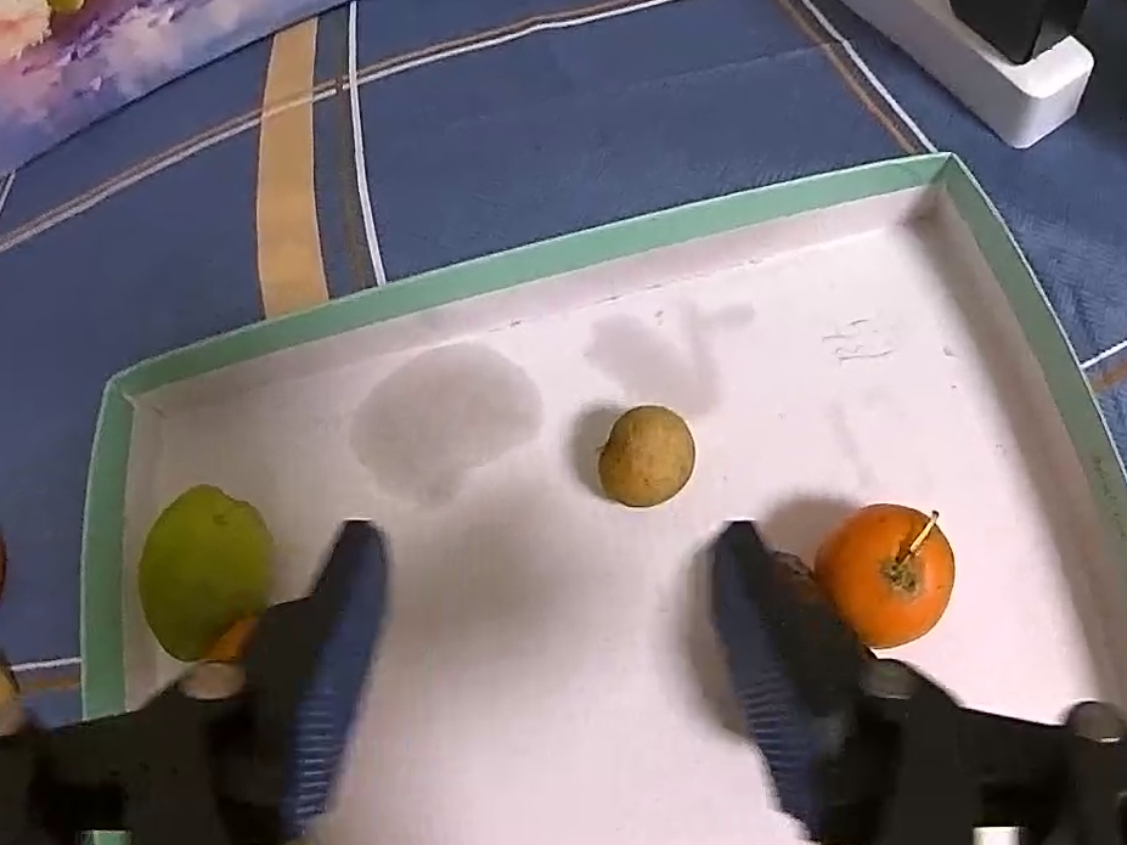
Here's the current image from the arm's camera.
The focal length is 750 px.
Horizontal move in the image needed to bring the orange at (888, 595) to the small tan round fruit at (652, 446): left.
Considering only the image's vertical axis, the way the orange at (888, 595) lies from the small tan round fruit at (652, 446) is down.
